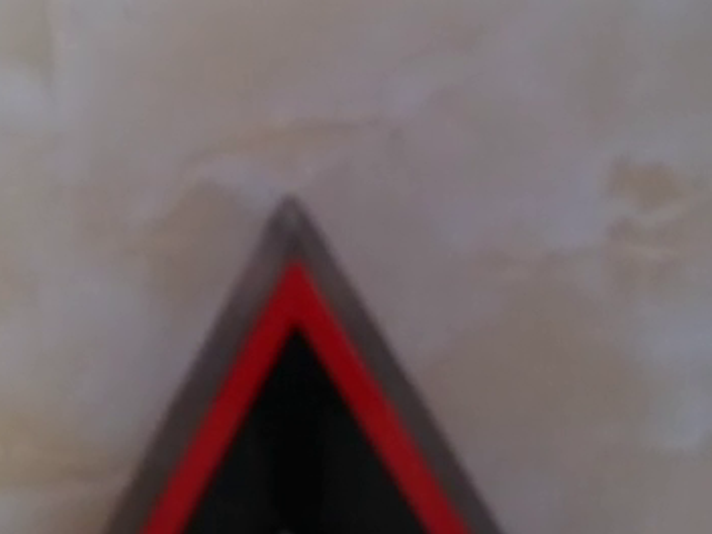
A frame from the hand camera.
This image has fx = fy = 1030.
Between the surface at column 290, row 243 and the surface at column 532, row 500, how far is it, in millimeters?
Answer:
approx 34 millimeters
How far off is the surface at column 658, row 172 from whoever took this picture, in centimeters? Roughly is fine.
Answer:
The surface at column 658, row 172 sits about 10 centimeters away.
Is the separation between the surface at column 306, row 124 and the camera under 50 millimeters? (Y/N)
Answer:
N.
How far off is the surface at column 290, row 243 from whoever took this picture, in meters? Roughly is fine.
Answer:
Roughly 0.09 meters.
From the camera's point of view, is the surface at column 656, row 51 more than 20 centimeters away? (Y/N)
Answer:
N.
